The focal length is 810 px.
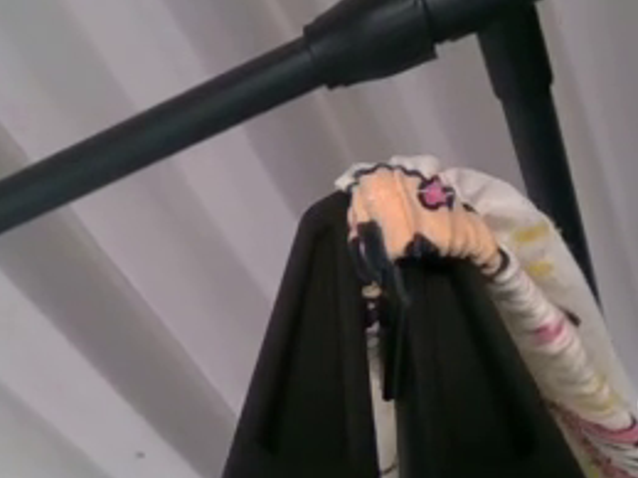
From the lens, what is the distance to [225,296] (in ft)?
3.56

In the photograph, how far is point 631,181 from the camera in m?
1.01

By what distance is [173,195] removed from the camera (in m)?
0.96

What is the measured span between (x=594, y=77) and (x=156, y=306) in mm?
624

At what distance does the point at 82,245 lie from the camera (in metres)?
0.99

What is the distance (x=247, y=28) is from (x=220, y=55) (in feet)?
0.13

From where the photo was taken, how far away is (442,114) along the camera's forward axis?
948 mm

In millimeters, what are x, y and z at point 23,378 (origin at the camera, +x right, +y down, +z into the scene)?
(-421, 198, 1119)

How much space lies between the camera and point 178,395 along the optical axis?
1198mm

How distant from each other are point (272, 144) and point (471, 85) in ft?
0.79

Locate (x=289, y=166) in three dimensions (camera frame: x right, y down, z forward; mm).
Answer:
(-36, -87, 954)

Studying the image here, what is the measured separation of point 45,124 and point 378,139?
387mm

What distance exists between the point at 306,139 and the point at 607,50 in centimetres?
35.1

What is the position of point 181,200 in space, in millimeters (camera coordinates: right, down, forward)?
(-169, -47, 970)

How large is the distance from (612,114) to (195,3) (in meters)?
0.50

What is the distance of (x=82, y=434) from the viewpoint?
1.22 metres

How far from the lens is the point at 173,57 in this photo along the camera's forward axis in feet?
2.76

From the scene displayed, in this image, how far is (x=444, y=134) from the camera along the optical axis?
0.96m
